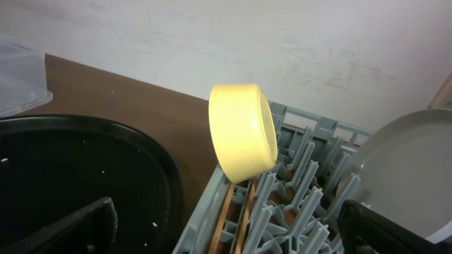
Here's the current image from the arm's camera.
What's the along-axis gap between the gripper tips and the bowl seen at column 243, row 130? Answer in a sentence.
The approach depth from the fingertips to the bowl seen at column 243, row 130 is about 10.9 centimeters.
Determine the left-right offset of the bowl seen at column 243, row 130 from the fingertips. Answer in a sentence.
I need to move sideways to line up with the bowl seen at column 243, row 130, and the move is 1.6 centimeters right.
